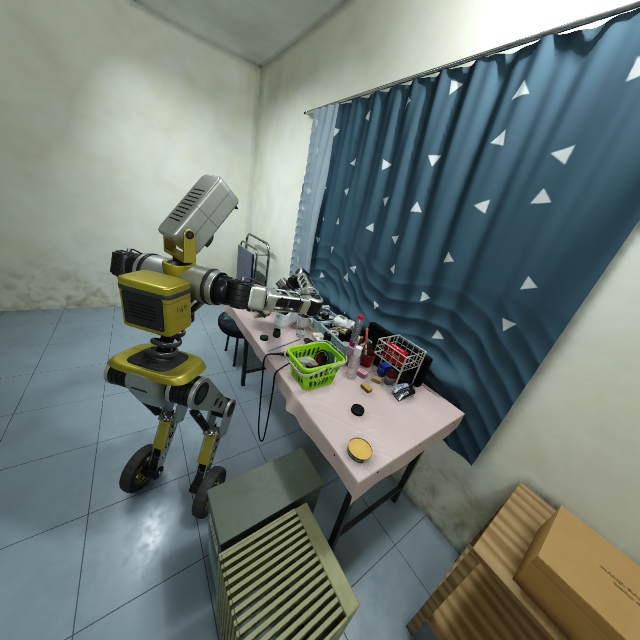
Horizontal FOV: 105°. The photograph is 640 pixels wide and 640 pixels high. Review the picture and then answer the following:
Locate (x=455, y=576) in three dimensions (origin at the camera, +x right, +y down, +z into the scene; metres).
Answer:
(0.431, 0.816, 0.774)

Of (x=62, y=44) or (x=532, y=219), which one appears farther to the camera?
(x=62, y=44)

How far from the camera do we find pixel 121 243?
2.52 meters

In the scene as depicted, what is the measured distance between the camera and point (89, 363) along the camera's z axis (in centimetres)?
188.9

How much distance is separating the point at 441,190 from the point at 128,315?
1321 mm

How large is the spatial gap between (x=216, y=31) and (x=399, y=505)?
150.11 inches

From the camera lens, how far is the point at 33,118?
6.236 feet

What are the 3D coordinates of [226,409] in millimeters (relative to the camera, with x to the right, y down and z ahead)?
(-447, 428, 1165)

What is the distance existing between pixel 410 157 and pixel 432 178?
183 mm

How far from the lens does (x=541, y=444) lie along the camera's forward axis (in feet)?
3.01

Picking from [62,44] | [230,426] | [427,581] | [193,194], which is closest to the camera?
[193,194]

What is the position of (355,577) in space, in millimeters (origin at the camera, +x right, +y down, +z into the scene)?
(155, 1127, 1065)

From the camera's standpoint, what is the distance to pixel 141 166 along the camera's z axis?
7.714 feet

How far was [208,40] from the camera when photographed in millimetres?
2225

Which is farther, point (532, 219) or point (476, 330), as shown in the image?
point (476, 330)

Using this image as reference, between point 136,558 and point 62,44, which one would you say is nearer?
point 136,558

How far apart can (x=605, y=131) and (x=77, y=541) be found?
2372 mm

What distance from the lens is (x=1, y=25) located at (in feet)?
5.47

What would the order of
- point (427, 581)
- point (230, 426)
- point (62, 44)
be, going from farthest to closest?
1. point (62, 44)
2. point (230, 426)
3. point (427, 581)

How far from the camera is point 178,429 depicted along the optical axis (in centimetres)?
153.4

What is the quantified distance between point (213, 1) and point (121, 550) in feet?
10.88

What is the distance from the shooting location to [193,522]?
44.43 inches

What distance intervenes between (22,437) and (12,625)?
0.88 m
